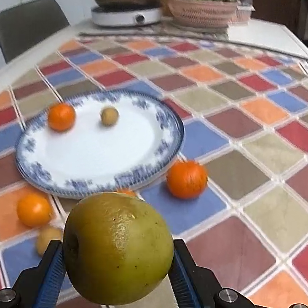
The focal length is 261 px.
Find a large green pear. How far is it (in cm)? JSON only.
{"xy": [119, 248], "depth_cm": 8.7}
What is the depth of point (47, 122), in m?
0.353
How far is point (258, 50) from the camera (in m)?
0.566
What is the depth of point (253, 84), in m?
0.426
